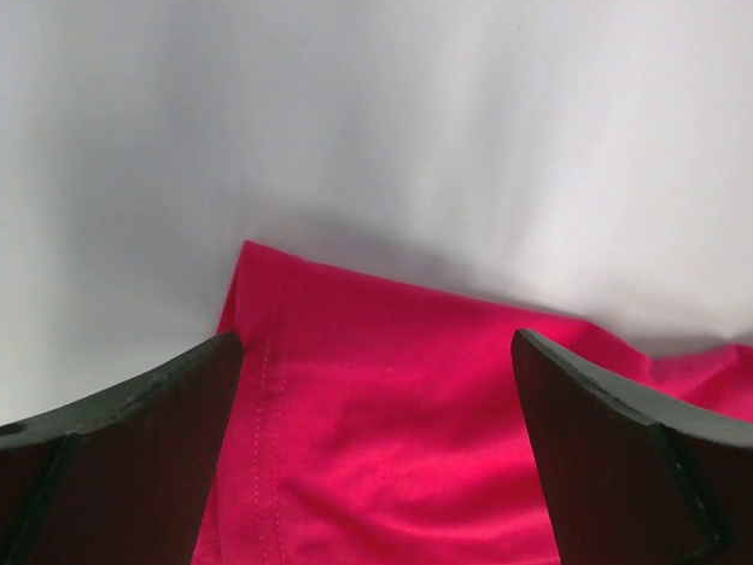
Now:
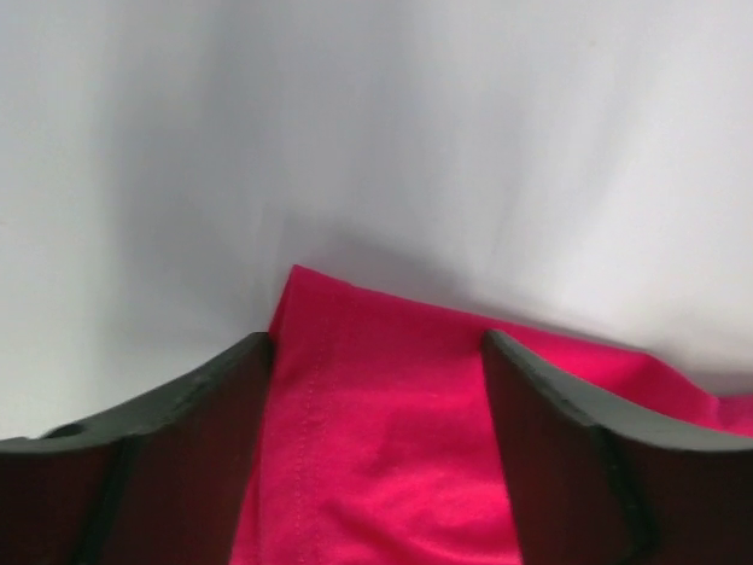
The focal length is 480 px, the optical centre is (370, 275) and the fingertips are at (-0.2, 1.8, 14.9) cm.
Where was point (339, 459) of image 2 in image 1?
[297, 435]
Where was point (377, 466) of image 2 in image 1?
[335, 441]
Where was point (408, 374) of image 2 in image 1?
[368, 346]
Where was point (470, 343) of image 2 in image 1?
[427, 313]
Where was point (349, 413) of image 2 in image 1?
[305, 387]
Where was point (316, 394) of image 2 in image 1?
[271, 364]
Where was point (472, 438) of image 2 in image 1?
[427, 408]
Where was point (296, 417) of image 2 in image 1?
[251, 389]
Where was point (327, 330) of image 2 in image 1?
[284, 304]
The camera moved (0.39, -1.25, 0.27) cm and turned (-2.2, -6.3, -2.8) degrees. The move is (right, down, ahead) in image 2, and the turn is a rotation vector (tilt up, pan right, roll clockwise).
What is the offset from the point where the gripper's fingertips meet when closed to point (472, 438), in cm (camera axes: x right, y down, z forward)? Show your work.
Same point in image 1: (427, 408)
Lens distortion: small
With the camera's turn undone = (427, 408) rotated by (2.2, 6.3, 2.8) degrees = (474, 395)
Disparity in y = 395 - 438 = -43 px
Pixels from centre = 395 - 275 = 120 px
Depth = (focal length × move down - pixels from centre × move ahead) / disparity = (480 × (-1.25) - 120 × 0.27) / (-43) = (-600 - 32.4) / (-43) = -632.4 / (-43) = 14.7 cm
Right of the camera = (x - centre x) × depth / focal length = (472 - 370) × 14.7 / 480 = 3.1 cm
Down from the camera = (y - centre y) × depth / focal length = (438 - 275) × 14.7 / 480 = 5.0 cm
Offset = (right, down, depth) - fingertips = (3.1, 5.0, 14.7) - (-0.2, 1.8, 14.9) = (3.3, 3.2, -0.2) cm
Between the fingers? no
